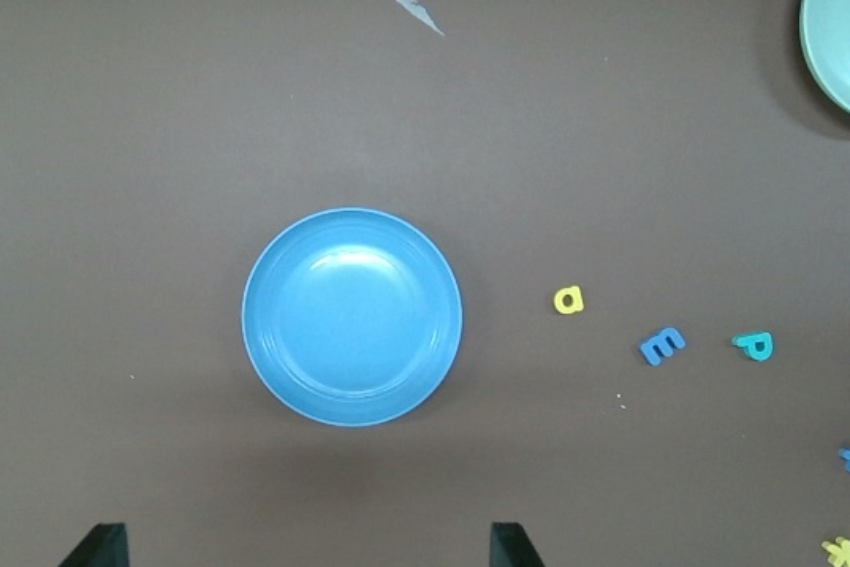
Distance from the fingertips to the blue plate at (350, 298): 41.0 cm.
